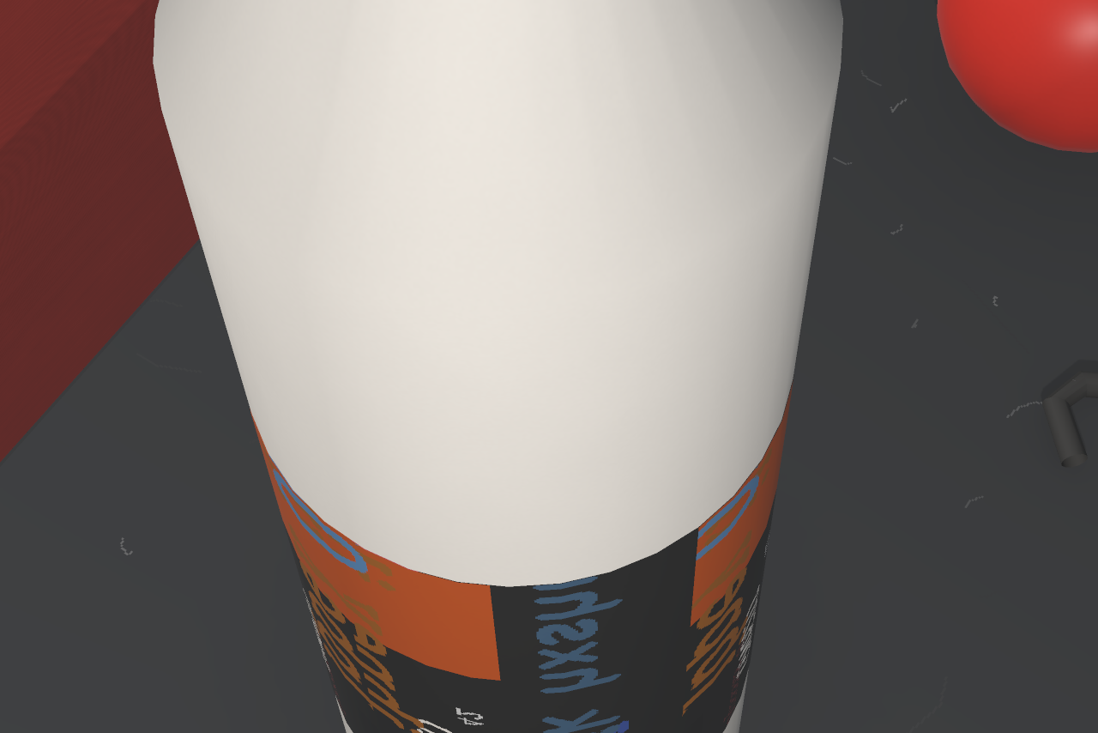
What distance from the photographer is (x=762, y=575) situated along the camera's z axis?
1.270 feet

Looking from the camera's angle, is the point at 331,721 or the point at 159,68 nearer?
the point at 159,68

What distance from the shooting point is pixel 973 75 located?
0.513 meters

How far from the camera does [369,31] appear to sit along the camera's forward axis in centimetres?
23.0

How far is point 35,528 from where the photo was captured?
49.2 centimetres

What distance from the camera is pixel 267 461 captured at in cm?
33.6

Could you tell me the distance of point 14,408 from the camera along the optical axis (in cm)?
118.4

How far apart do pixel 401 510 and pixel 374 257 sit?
62 mm

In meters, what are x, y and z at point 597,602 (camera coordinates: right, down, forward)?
(0.007, 0.036, 0.321)

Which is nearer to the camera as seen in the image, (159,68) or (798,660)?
(159,68)

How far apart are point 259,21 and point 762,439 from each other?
0.366 ft

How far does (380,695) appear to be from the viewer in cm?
37.4

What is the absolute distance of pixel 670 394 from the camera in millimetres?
274

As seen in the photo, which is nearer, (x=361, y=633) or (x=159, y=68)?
(x=159, y=68)

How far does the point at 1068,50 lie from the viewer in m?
0.491

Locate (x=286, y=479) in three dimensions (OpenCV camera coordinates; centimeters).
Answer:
(-4.0, 1.7, 32.2)

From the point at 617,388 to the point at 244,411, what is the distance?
25.4cm

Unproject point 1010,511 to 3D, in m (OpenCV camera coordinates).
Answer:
(0.107, 0.034, 0.489)

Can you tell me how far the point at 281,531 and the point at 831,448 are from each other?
0.431 ft

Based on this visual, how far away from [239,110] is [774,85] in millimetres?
63

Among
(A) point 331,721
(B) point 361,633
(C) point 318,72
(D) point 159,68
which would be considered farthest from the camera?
(A) point 331,721

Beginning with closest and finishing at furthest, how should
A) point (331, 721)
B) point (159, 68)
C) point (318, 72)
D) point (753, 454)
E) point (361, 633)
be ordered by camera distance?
1. point (318, 72)
2. point (159, 68)
3. point (753, 454)
4. point (361, 633)
5. point (331, 721)

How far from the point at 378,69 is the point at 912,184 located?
32.5cm
